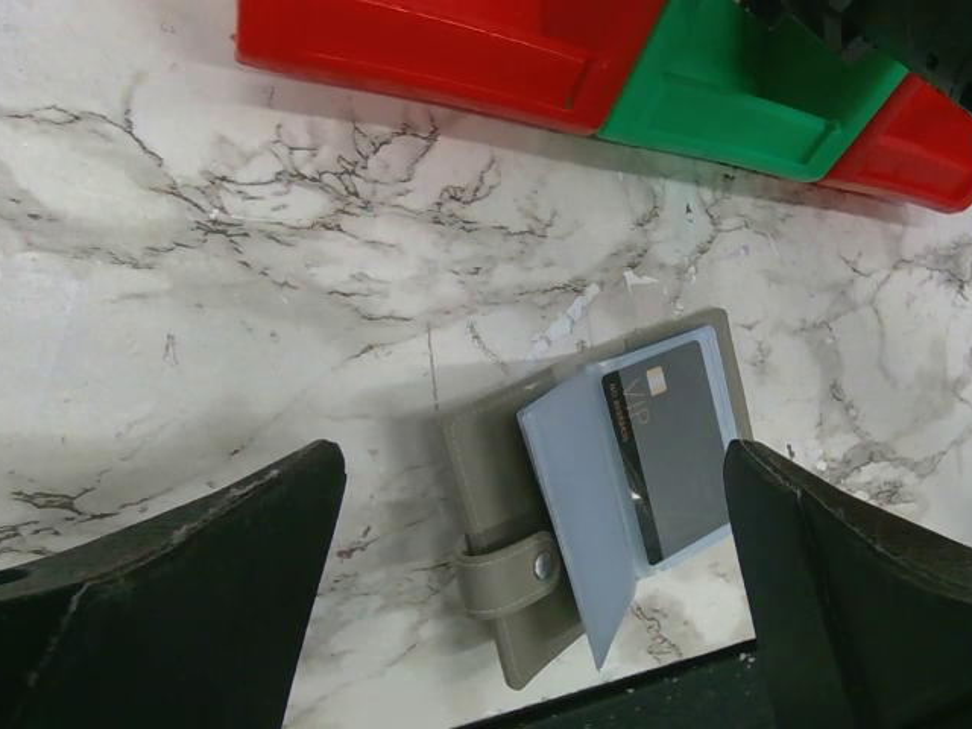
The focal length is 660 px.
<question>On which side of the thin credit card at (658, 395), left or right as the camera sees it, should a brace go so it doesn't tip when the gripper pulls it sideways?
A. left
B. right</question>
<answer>A.</answer>
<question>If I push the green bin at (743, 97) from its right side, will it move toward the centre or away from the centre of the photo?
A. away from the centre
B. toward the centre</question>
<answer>B.</answer>
